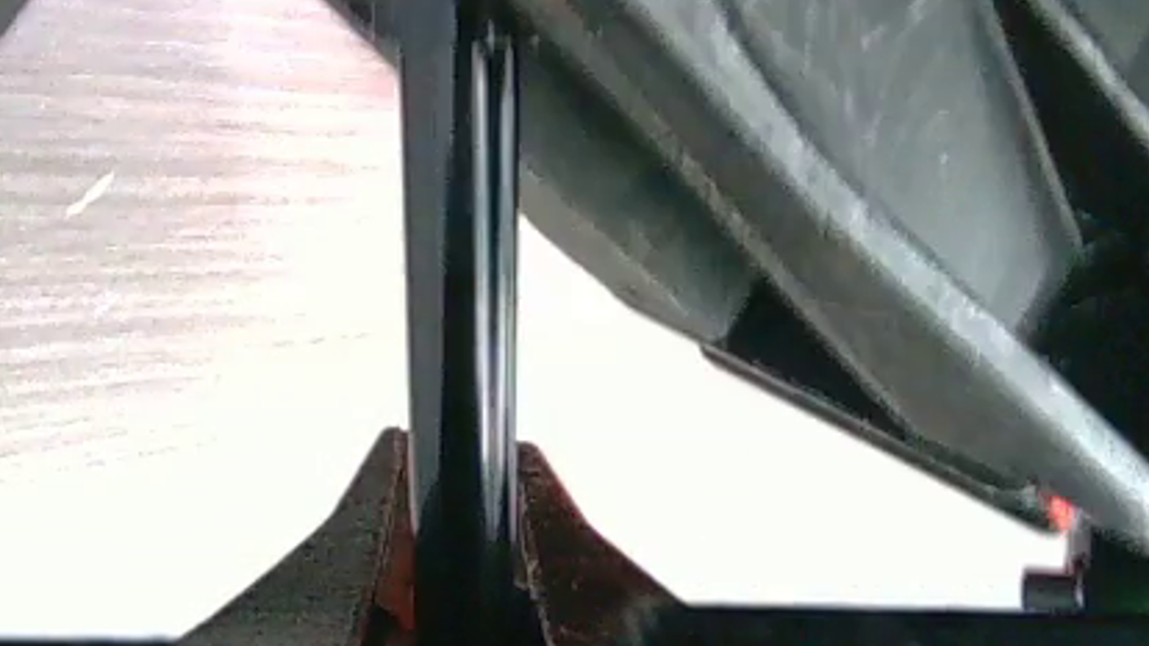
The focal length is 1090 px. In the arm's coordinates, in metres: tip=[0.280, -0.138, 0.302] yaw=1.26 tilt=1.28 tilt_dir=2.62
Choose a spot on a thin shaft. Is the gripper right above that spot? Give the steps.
Thin shaft: at (459, 206)
Going straight down, the gripper lands at: (461, 457)
Error right in the image ≈ -0.036 m
Error up in the image ≈ 0.007 m
Image right, in the arm's axes = (cos(yaw), sin(yaw)) = (cos(1.26), sin(1.26)) = (0.306, 0.952)
Image up, in the arm's axes = (-sin(yaw), cos(yaw)) = (-0.952, 0.306)
Move = error right × image right + error up × image up = -0.036 × (0.306, 0.952) + 0.007 × (-0.952, 0.306) = (-0.018, -0.032) m
New position = tip + move = (0.280, -0.138) + (-0.018, -0.032) = (0.262, -0.170) m
Length of the move = √((-0.018)² + (-0.032)²) = 0.037 m
Lined up (within 0.02 m)? 0.037 ≥ 0.02, so no
